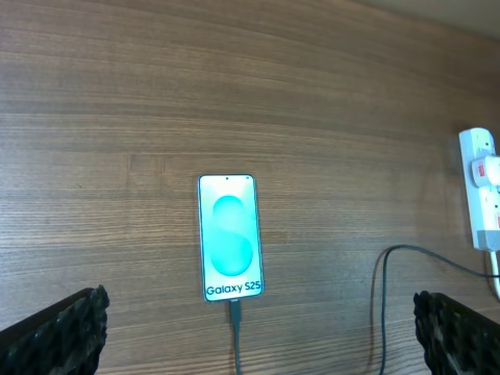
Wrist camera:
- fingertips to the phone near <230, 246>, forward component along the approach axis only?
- 253 mm
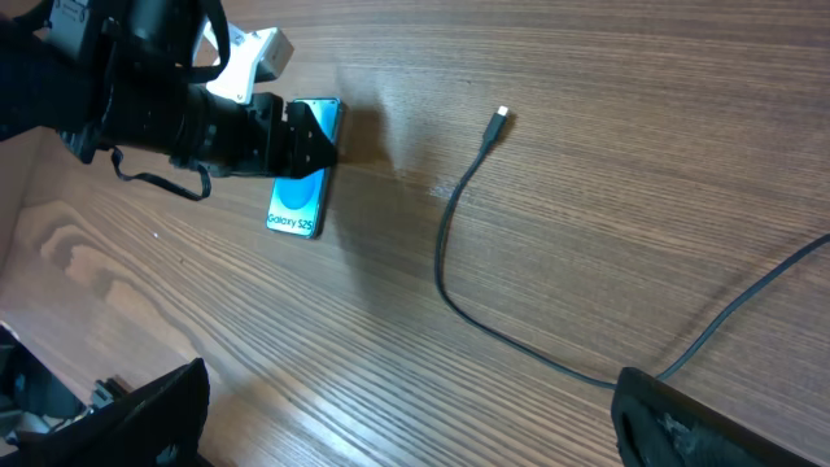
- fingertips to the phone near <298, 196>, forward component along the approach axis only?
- 334 mm
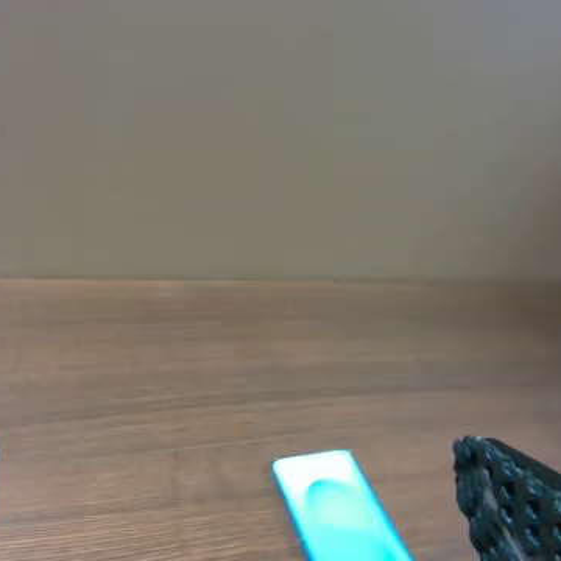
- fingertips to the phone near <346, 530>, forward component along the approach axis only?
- 169 mm
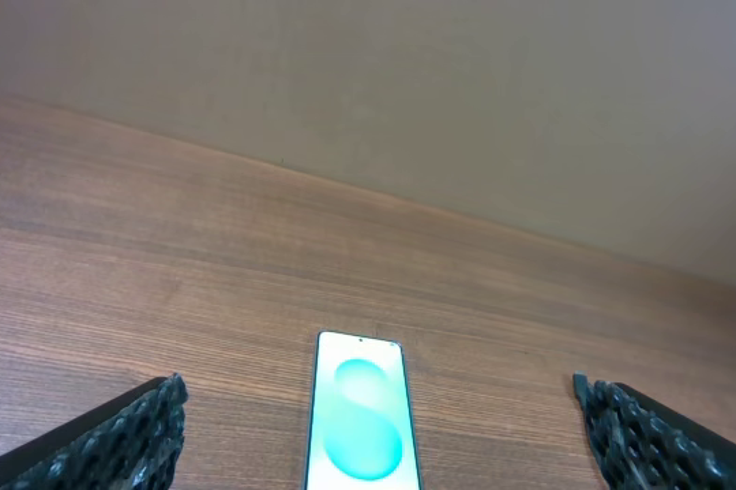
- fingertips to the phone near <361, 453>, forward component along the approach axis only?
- 113 mm
